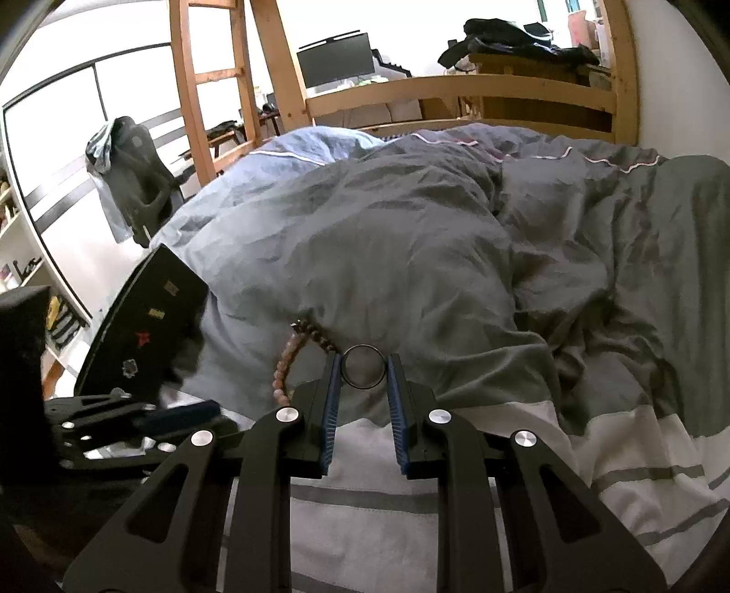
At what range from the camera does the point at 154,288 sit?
19.5 centimetres

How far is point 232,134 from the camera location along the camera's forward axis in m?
1.476

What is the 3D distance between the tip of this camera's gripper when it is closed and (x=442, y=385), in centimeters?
3.6

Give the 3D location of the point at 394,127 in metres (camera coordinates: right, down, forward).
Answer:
(0.088, -0.506, 0.737)

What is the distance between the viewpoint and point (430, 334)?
141mm

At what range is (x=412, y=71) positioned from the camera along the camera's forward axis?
1.441m

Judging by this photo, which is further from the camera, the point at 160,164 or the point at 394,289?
the point at 160,164

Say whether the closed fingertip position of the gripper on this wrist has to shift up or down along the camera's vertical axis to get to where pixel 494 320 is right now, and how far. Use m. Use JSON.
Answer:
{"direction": "up", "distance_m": 0.024}

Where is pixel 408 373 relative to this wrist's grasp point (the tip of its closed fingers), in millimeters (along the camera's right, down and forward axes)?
(22, 5, 18)

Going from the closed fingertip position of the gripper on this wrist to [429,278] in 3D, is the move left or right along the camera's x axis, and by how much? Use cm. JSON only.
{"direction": "right", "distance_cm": 3.5}

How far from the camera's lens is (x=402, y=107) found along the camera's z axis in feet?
5.250

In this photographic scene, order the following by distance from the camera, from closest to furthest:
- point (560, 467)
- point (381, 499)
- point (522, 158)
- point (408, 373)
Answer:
point (560, 467) < point (381, 499) < point (408, 373) < point (522, 158)

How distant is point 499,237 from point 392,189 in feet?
0.348

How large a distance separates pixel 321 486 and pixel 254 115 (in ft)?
3.233

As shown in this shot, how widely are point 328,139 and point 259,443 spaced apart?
0.616 meters

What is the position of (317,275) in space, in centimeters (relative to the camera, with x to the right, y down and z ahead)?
(-3.8, -1.6, 22.2)

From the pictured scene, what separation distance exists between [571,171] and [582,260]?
0.196 meters

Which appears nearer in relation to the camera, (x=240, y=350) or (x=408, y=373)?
(x=408, y=373)

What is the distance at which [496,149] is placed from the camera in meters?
0.440

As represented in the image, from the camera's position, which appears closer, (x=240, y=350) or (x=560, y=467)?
(x=560, y=467)

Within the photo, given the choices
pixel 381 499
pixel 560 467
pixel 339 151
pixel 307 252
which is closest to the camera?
pixel 560 467

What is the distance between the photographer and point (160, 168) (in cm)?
102.1

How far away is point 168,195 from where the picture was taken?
1109 millimetres

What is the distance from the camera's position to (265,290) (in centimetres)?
22.7

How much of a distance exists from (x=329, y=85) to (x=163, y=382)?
1993mm

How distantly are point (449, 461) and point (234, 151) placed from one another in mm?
913

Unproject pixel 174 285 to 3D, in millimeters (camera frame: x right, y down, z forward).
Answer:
(-172, -9, 213)
